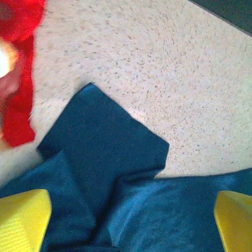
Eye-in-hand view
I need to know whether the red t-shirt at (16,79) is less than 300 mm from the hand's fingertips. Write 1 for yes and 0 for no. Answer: 1
